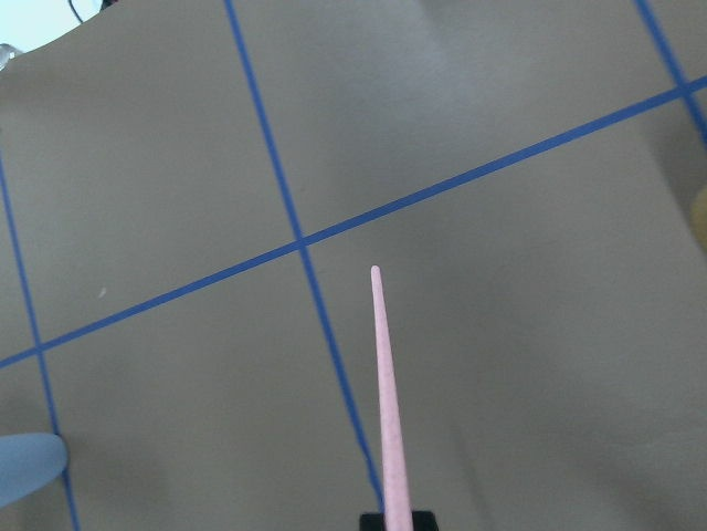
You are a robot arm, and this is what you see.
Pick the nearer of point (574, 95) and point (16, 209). point (574, 95)
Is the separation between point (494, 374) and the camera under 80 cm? Yes.
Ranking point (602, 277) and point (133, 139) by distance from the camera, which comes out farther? point (133, 139)
